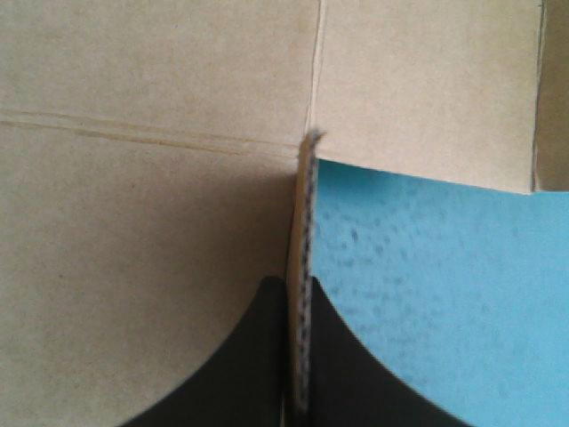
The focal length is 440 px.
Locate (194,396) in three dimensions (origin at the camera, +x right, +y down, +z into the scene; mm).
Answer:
(-13, 31, 67)

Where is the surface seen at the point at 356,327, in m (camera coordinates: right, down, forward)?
(0.039, 0.071, 0.233)

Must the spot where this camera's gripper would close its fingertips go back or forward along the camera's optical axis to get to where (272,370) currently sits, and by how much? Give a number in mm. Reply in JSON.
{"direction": "back", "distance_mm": 46}

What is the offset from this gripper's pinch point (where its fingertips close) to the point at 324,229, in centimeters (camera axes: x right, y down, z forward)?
(2.0, -1.3, 10.5)

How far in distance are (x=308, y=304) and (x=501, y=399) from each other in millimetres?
220

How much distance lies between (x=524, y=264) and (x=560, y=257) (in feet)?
0.092

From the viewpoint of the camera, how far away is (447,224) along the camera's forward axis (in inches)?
9.82

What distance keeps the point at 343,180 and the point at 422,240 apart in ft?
0.191

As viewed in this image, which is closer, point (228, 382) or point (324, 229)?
point (228, 382)

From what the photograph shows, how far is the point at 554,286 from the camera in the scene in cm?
26.8

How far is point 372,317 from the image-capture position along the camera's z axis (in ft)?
0.777

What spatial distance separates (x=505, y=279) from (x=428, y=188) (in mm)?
73

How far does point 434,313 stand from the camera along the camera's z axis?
0.813 ft

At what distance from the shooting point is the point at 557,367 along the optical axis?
0.267 m

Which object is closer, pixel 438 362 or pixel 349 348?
pixel 349 348

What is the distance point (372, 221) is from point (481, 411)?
0.128 m

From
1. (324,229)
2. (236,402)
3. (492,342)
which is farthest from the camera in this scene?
(492,342)

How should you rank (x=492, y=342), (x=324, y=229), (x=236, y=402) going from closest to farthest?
(x=236, y=402), (x=324, y=229), (x=492, y=342)

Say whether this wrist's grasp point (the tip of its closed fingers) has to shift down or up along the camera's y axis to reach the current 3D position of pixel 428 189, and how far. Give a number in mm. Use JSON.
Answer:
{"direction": "up", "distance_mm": 34}

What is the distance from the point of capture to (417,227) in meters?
0.244

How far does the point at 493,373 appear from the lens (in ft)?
0.840

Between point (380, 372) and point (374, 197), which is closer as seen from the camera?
point (380, 372)

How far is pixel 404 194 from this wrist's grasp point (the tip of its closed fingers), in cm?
14.0

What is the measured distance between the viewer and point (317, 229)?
22.6cm

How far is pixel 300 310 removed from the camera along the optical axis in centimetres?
9.8

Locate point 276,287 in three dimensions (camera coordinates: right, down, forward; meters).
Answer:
(-0.002, 0.024, 0.109)

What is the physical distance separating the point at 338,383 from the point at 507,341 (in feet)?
0.759
